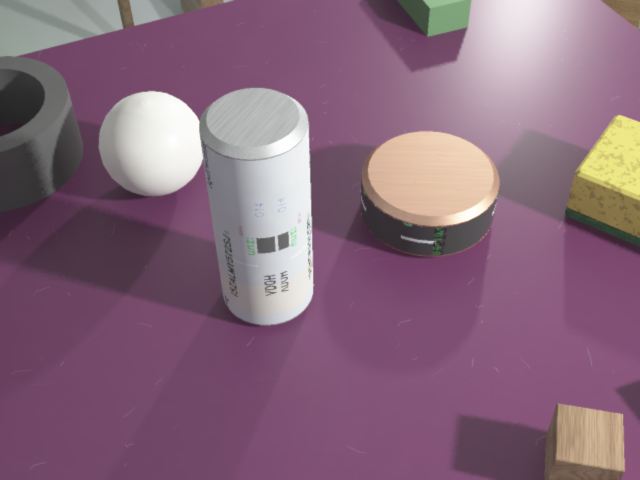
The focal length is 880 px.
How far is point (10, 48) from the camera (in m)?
2.22
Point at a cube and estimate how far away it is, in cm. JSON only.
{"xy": [584, 445], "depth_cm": 41.3}
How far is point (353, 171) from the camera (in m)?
0.59
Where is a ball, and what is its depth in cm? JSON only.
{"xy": [151, 143], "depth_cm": 53.0}
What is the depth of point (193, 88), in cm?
65.7
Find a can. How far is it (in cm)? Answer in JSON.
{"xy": [428, 193], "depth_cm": 52.6}
